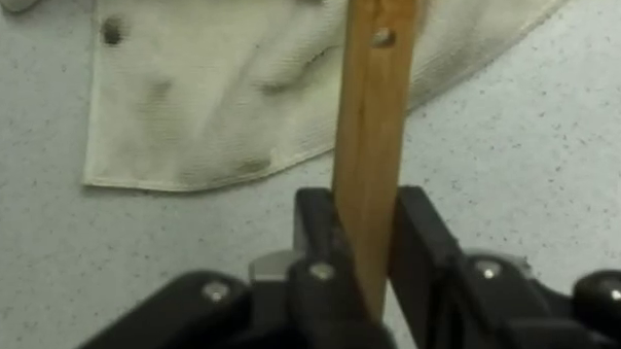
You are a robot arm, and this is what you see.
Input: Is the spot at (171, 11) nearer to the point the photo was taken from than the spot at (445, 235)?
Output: No
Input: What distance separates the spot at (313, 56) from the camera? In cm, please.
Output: The camera is 35.4cm from the spot at (313, 56).
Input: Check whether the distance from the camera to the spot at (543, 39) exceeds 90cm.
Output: No
